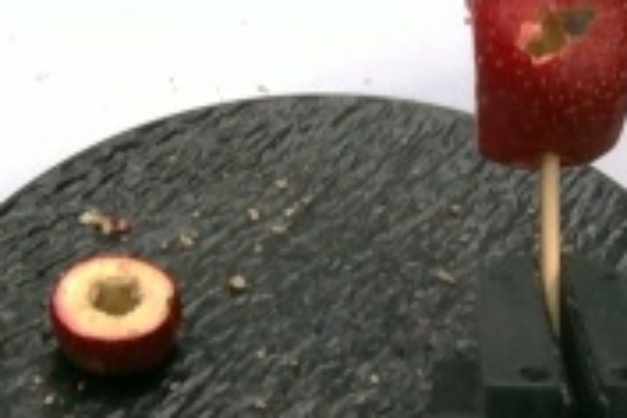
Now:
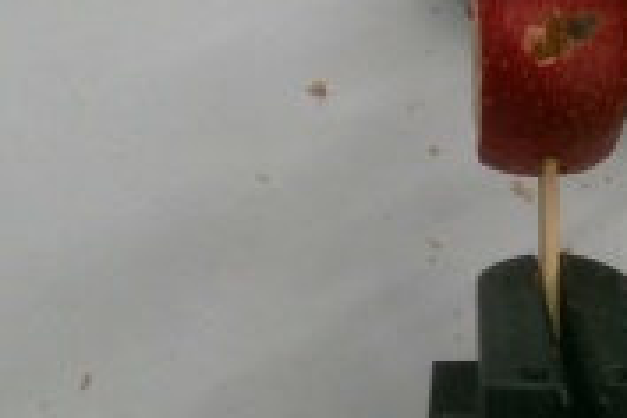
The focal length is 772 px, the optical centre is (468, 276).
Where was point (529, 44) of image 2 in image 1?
moved
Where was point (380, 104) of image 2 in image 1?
out of view
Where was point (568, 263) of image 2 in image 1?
on the gripper
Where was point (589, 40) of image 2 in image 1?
moved
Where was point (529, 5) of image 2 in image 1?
moved
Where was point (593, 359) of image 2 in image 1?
on the gripper
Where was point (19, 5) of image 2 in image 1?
out of view
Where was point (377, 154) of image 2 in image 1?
out of view
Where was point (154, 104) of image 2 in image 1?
out of view
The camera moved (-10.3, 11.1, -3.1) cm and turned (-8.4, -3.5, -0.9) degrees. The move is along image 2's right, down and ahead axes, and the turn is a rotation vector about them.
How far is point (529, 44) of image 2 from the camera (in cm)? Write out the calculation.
In image 1: it moved, so can't triangulate
Estimated depth ≈ 8.9 cm
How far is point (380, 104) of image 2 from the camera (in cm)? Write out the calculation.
In image 1: out of view, so can't triangulate
Estimated depth ≈ 18.0 cm
